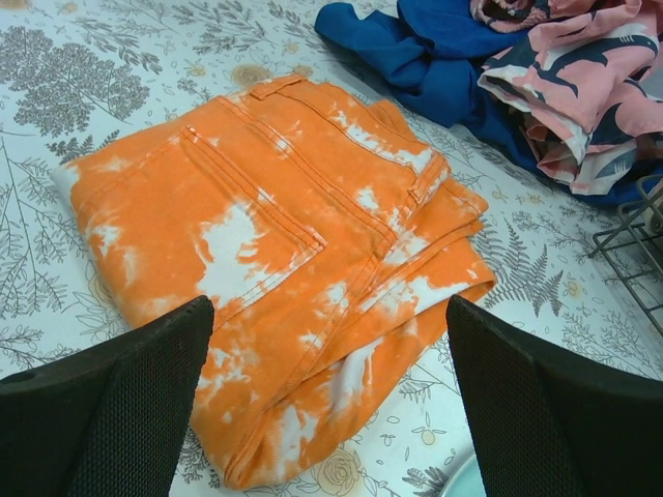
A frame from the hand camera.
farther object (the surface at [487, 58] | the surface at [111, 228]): surface at [487, 58]
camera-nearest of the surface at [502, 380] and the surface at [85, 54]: surface at [502, 380]
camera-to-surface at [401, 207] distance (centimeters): 30.1
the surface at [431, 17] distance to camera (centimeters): 42.8
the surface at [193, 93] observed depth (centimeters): 37.3
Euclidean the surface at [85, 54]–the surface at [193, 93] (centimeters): 10.5
